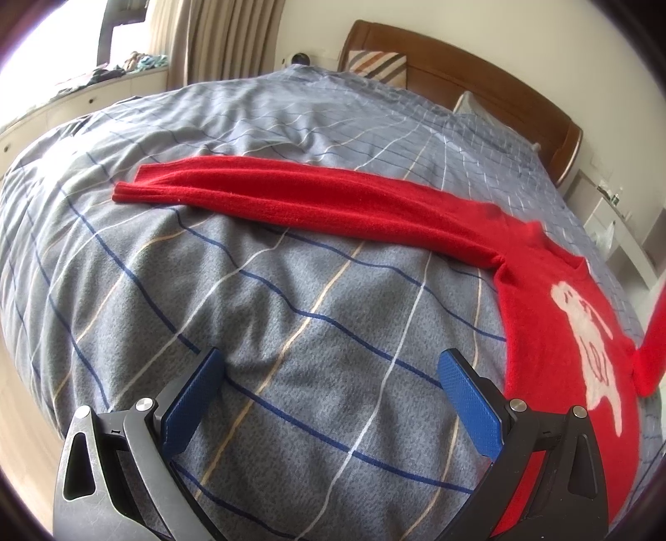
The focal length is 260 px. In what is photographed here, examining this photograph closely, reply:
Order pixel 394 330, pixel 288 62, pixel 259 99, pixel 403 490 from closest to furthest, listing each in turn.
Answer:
pixel 403 490, pixel 394 330, pixel 259 99, pixel 288 62

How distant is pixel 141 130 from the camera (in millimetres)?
223

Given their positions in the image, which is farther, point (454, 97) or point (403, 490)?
point (454, 97)

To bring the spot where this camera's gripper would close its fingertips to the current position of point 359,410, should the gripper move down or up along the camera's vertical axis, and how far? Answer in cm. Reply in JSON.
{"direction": "down", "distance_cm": 2.2}

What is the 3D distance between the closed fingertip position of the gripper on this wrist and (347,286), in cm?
3.3

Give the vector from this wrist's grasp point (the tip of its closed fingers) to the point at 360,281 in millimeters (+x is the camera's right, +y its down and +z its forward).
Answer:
(18, -32, 15)

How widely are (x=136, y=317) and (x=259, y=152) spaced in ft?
0.66

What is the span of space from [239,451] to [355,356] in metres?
0.07

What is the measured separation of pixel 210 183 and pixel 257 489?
18.7 cm

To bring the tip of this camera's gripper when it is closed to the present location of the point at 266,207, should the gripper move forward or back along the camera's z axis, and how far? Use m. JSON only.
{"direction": "forward", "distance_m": 0.029}

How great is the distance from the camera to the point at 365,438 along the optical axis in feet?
0.30

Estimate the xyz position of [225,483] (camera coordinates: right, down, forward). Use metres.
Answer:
(-0.039, 0.077, 0.067)

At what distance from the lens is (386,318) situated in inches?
5.22

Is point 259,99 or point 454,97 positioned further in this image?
point 454,97

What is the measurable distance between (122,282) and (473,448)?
0.19 metres

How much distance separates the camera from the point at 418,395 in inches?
4.25

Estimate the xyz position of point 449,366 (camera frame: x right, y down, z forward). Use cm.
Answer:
(5.1, 3.8, 9.7)

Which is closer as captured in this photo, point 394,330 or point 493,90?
point 394,330

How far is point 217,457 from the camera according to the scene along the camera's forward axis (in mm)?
73

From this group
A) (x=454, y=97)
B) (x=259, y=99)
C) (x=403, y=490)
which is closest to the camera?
(x=403, y=490)

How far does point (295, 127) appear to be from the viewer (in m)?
0.32

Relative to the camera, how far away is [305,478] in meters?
0.08

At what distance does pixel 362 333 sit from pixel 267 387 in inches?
2.06

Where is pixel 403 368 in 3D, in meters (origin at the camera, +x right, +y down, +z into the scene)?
(0.036, 0.044, 0.116)

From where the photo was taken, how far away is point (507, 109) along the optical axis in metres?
1.11

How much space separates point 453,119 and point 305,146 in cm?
121.6

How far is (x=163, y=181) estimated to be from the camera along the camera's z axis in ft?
0.52
